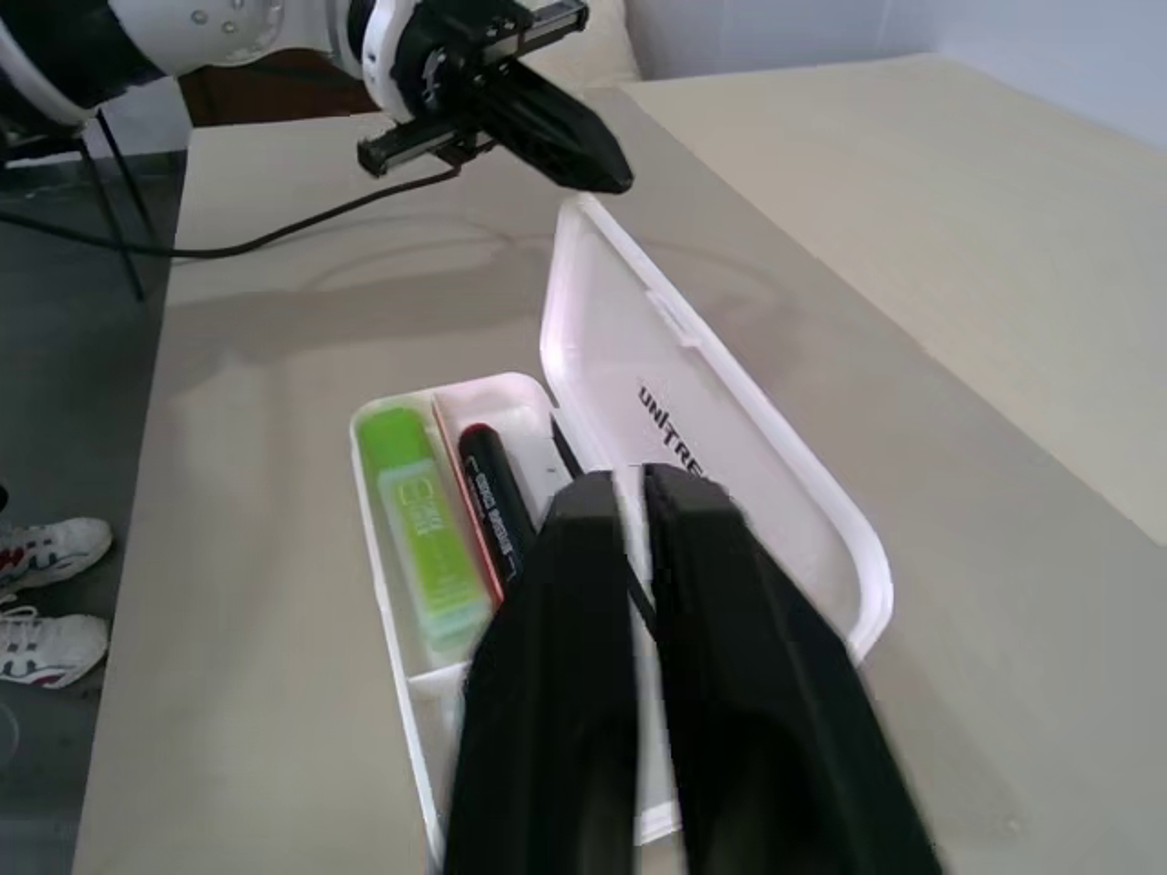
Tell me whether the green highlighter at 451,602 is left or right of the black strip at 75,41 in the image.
right
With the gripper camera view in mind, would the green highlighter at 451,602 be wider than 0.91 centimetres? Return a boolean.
true
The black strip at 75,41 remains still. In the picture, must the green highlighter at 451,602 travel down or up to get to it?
up
